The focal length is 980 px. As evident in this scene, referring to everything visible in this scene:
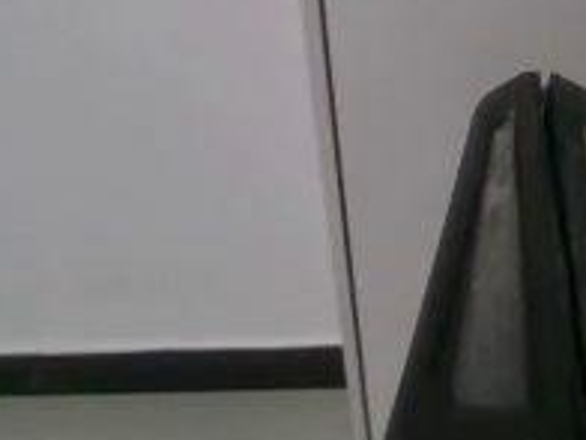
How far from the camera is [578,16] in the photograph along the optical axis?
42.6cm

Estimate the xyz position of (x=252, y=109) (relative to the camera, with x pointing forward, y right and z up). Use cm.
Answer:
(78.8, -2.9, 8.8)

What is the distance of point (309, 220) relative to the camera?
2.843ft

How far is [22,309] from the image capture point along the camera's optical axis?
97.9 cm

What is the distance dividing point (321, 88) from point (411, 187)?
3.07 inches

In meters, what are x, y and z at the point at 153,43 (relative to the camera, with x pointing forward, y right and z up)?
(0.754, -0.101, 0.133)

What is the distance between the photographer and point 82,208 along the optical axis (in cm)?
88.2

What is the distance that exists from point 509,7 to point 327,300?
0.544 meters

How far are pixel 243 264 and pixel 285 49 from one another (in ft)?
0.793

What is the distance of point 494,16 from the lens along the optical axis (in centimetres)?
42.8

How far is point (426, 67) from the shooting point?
449 mm

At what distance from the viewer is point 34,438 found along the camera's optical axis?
1.023 metres

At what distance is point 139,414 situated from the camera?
3.367ft

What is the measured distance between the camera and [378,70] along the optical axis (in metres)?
0.451

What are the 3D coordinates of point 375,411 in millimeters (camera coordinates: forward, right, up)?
(631, 54, -121)

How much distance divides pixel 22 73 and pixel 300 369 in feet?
1.299

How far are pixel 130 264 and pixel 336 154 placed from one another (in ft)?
1.558
